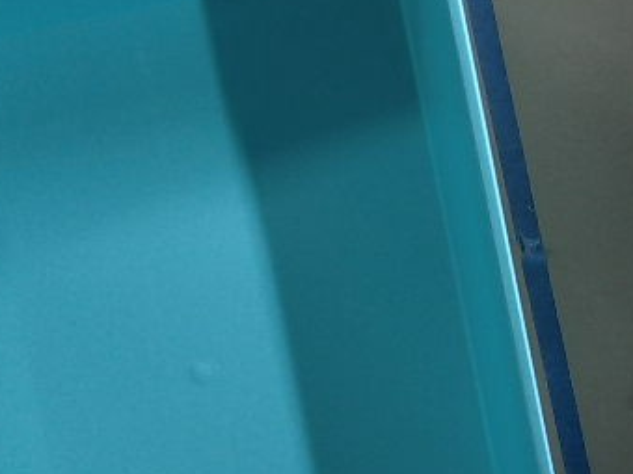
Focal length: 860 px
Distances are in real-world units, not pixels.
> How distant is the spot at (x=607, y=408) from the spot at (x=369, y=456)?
9.8 cm
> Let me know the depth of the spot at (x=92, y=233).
35.2 cm
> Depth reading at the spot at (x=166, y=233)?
35.0 cm
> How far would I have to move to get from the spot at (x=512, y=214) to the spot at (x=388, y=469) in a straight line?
11.5 cm
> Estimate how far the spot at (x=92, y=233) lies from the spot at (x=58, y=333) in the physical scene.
4.3 cm
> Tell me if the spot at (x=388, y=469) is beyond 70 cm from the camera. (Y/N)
N
